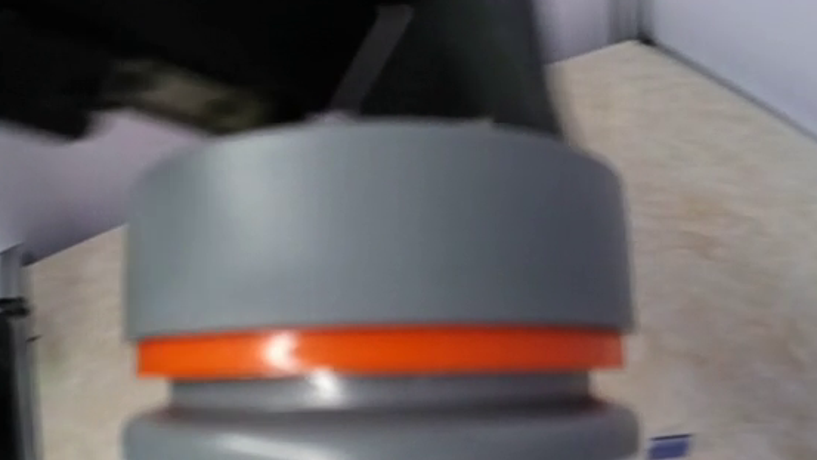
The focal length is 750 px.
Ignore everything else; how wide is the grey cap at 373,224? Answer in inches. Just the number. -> 0.6
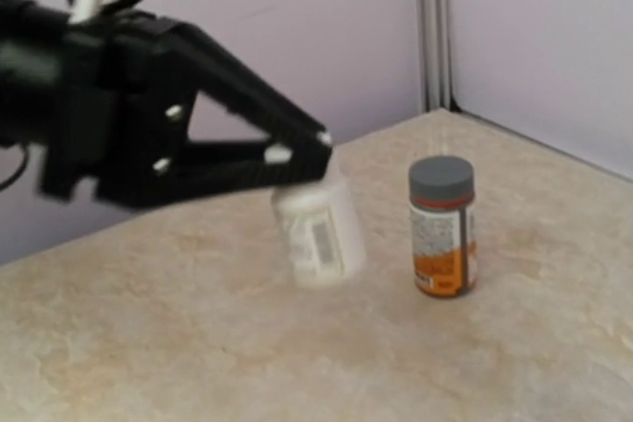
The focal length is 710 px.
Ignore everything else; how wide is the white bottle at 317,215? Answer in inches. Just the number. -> 1.2
